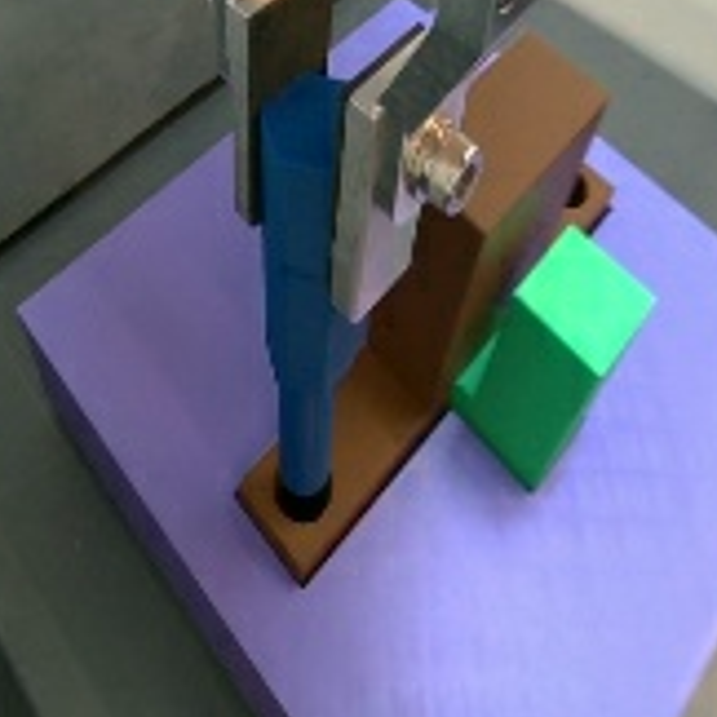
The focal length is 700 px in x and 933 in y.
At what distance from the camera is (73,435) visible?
28.0 centimetres

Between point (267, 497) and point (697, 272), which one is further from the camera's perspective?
point (697, 272)

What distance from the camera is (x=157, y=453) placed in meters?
0.23

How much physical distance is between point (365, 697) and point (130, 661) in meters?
0.10

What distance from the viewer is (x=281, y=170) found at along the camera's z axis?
132 mm

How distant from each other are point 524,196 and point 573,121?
0.03 m

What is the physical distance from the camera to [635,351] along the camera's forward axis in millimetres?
274

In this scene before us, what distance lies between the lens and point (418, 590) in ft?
0.73

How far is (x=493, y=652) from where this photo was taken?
0.22 m

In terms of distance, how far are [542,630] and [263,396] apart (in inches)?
4.24

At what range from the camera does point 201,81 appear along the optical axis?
375 mm

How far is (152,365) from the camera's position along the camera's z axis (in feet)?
0.80

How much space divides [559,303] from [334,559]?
9.0 centimetres

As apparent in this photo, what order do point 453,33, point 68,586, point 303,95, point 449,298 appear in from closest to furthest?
1. point 453,33
2. point 303,95
3. point 449,298
4. point 68,586

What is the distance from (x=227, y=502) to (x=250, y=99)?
121 millimetres

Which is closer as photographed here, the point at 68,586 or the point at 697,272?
the point at 68,586

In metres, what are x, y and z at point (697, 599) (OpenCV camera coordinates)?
(0.107, 0.058, 0.234)

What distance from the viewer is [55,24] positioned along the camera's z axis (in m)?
0.32

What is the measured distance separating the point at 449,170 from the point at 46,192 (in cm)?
27.9

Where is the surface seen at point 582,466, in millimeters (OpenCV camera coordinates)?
(76, 28, 250)

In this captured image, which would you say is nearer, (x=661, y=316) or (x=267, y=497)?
(x=267, y=497)

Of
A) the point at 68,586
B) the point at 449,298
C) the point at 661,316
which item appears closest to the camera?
the point at 449,298

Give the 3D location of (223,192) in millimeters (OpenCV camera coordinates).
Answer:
(-56, -52, 284)
